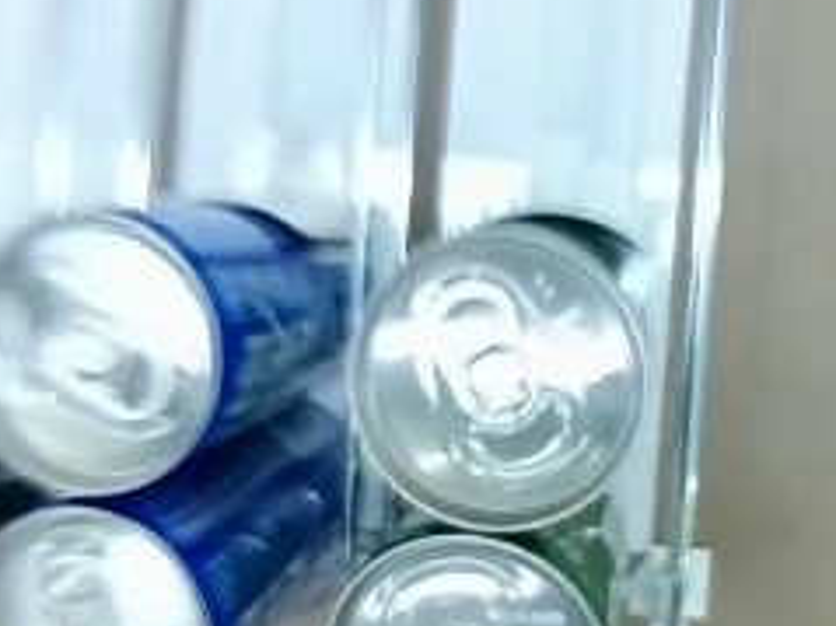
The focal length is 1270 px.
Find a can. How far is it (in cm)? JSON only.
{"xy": [148, 337], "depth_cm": 21.5}
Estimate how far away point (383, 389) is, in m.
0.212
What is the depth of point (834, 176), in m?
0.341
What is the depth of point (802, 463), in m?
0.355
